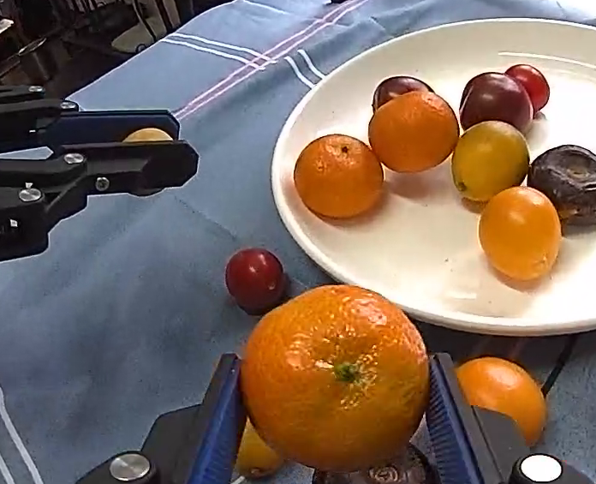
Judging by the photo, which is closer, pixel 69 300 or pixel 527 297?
pixel 527 297

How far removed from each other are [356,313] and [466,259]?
13.7 cm

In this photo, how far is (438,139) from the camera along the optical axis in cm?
24.1

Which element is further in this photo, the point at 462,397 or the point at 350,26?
the point at 350,26

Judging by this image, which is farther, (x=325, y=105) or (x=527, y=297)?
(x=325, y=105)

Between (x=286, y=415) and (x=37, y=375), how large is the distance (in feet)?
0.689

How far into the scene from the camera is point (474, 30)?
0.332 m

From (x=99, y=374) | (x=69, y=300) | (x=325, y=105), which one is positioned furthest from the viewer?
(x=325, y=105)

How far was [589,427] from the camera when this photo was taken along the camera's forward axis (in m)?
0.164

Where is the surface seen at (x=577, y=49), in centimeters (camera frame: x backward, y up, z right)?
(-29.8, 12.9, 18.4)

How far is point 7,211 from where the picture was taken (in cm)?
13.4

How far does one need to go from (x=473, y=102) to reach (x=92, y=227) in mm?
250

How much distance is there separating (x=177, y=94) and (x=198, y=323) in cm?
26.0

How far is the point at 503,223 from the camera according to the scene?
0.674 ft

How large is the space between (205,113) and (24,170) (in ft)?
0.786

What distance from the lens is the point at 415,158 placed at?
0.807 feet

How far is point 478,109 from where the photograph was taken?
260 mm

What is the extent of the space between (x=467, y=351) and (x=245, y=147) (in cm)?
20.8

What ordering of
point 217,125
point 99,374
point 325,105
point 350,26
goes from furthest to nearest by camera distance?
1. point 350,26
2. point 217,125
3. point 325,105
4. point 99,374

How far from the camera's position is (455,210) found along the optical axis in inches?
10.01

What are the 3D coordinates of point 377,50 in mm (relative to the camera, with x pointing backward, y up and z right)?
(-336, 129, 52)

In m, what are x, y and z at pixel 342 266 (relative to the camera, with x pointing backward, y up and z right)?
(-0.212, -0.010, 0.018)

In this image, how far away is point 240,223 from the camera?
0.298m
